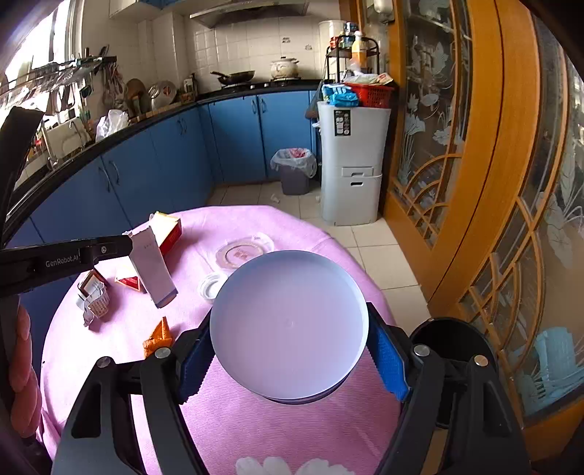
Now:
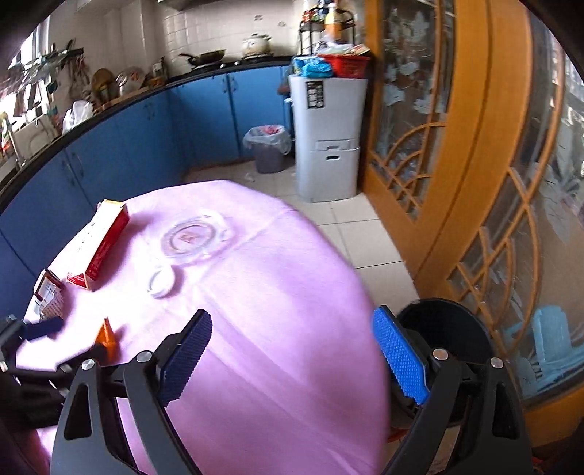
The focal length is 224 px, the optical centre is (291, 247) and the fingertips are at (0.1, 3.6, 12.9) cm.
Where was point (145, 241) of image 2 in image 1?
[200, 254]
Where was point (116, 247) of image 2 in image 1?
[169, 256]
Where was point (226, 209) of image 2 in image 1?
[274, 233]
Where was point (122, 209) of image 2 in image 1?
[176, 223]
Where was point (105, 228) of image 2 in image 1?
[160, 239]
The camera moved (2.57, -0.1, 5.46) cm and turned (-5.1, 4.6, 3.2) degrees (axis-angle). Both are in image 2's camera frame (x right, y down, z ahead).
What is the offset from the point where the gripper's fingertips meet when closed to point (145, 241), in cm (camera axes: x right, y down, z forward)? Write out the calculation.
Match in image 1: (200, 254)
Lens distortion: too large to triangulate
Depth by eye ≈ 23.6 cm
Right of the camera ≈ -18.1 cm
Down from the camera ≈ -0.8 cm
Offset = (right, down, depth) - fingertips = (-18.1, -0.8, 23.6) - (0.1, 3.6, 12.9) = (-18.2, -4.4, 10.7) cm
Between the fingers? no
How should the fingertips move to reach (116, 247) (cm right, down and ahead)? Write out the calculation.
Match in image 1: (169, 256)
Lens distortion: too large to triangulate
Depth by eye ≈ 23.2 cm
Right of the camera ≈ -23.4 cm
Down from the camera ≈ 0.0 cm
Offset = (right, down, depth) - fingertips = (-23.4, 0.0, 23.2) - (0.1, 3.6, 12.9) = (-23.5, -3.6, 10.3) cm
Between the fingers? no
